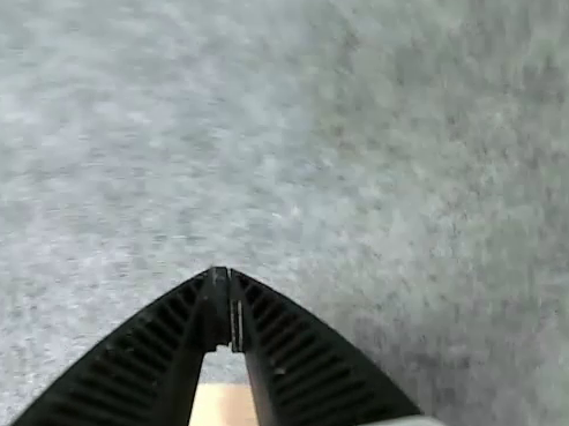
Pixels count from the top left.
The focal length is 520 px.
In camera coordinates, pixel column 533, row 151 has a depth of 7.6 inches.
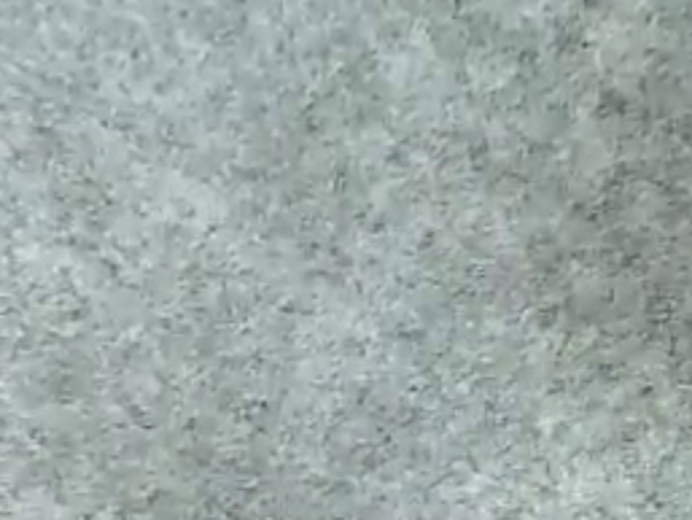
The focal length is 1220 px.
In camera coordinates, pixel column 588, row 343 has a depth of 7.6 inches.
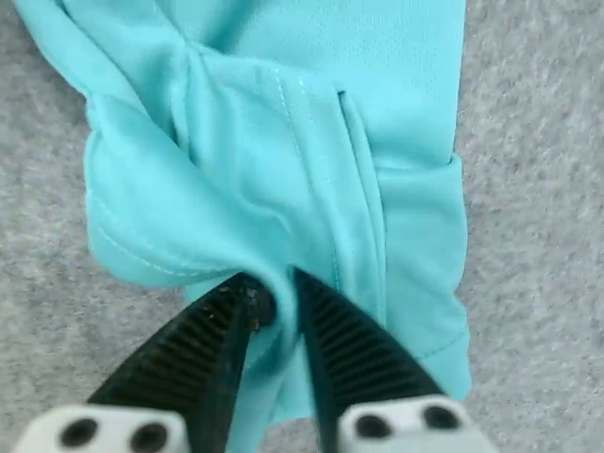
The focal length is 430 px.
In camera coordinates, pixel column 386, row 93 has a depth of 5.8 inches.
